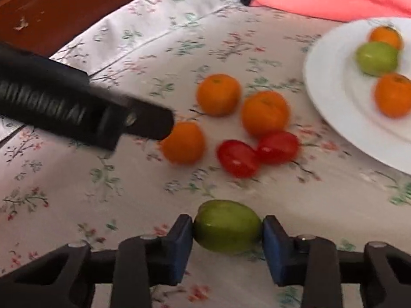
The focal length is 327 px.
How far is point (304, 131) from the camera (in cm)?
21.5
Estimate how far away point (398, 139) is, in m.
0.19
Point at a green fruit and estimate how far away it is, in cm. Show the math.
Pixel: (227, 225)
Edges: (224, 253), (230, 200)
Size in pixels = sqrt((230 - 224)^2 + (253 - 200)^2) = 53 px
Real size: about 2.3 cm
Distance = focal length * real size / size in pixels = 327 * 2.3 / 53 = 14.2 cm
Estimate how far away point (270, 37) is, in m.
0.31
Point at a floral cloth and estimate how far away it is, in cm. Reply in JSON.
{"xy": [399, 220], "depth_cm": 15.7}
